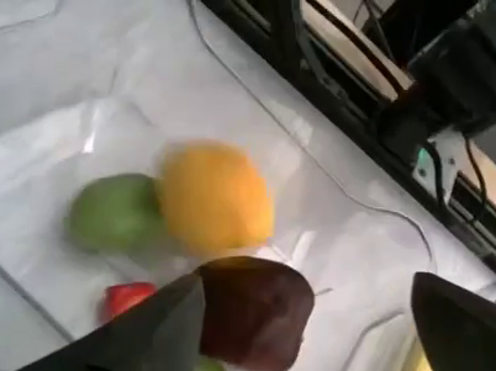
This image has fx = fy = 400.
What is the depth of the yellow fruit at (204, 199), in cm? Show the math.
True size ≈ 7.3 cm
Edges: (161, 210), (265, 185)
Size in the image = √((265 − 161)² + (210 − 185)²) = 107 px
Distance from the camera = focal length × true size / size in the image = 400 × 7.3 / 107 = 27.3 cm
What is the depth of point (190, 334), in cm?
9.2
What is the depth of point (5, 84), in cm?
26.9
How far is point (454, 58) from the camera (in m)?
0.322
